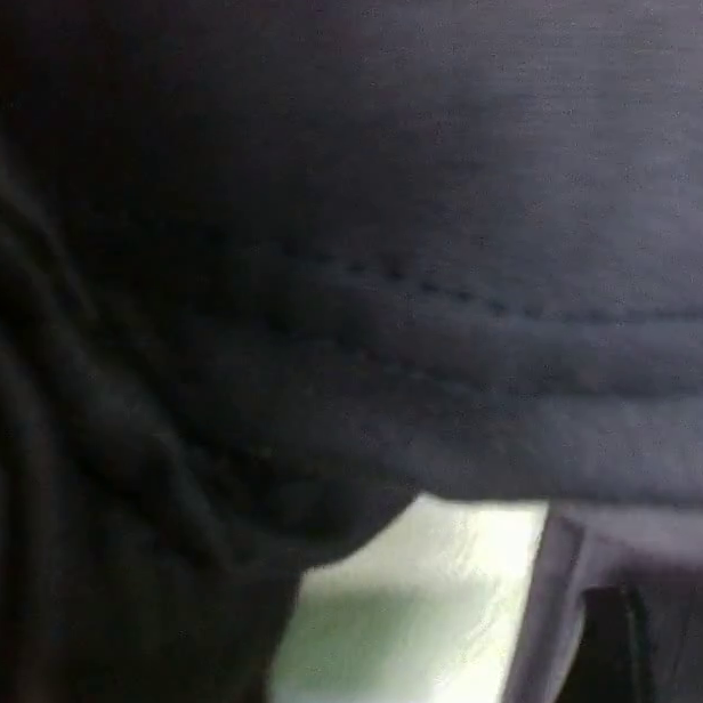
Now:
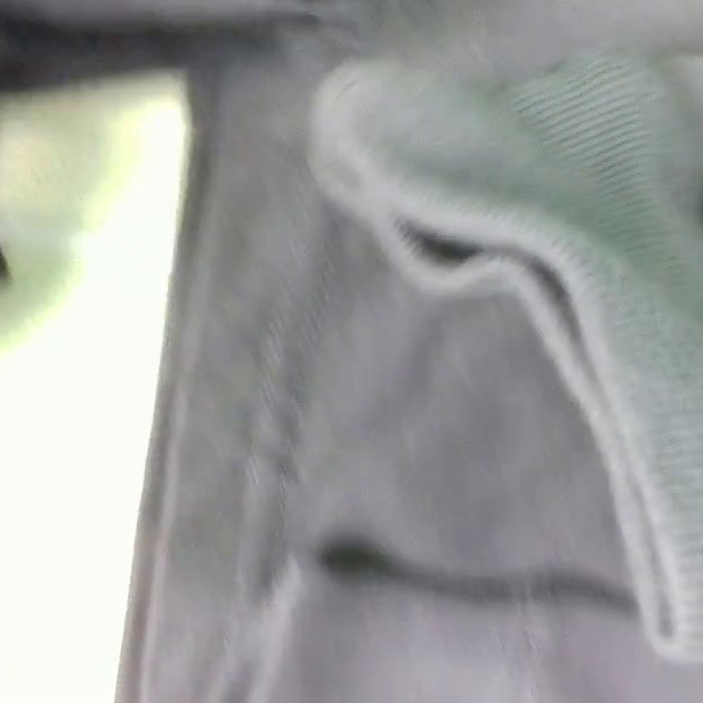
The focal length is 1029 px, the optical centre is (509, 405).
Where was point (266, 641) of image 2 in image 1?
out of view
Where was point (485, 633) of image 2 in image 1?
out of view
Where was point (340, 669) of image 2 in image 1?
out of view
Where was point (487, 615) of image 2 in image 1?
out of view
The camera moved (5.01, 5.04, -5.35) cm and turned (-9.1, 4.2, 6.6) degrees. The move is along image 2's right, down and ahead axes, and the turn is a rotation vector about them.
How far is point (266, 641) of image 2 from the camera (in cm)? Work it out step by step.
Match in image 1: out of view, so can't triangulate
Estimated depth ≈ 18.9 cm
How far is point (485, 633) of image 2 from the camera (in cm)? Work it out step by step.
Match in image 1: out of view, so can't triangulate
Estimated depth ≈ 19.7 cm
